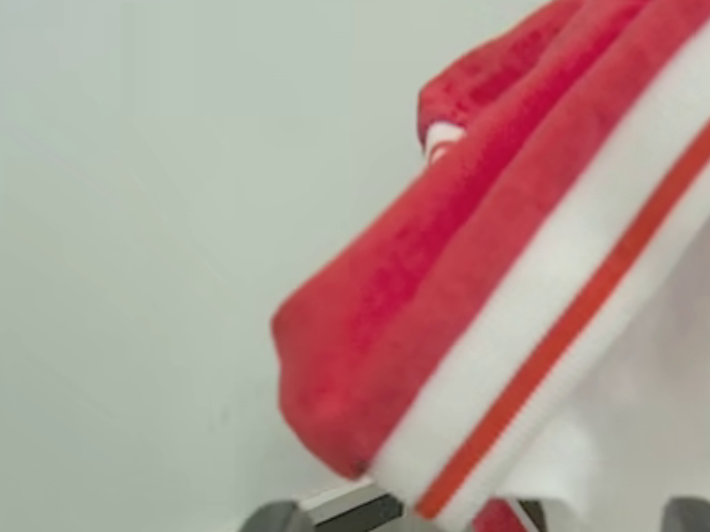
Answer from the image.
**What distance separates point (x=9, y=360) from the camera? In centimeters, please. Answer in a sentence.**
As far as I can tell, point (x=9, y=360) is 63.6 cm from the camera.

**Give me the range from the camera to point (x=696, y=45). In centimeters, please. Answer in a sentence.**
The distance from the camera to point (x=696, y=45) is 11.9 cm.

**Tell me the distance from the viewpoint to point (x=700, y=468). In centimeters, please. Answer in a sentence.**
The depth of point (x=700, y=468) is 13.1 cm.

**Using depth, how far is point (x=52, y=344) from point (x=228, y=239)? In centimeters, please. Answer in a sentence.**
A string stretched from point (x=52, y=344) to point (x=228, y=239) would measure 15.0 cm.

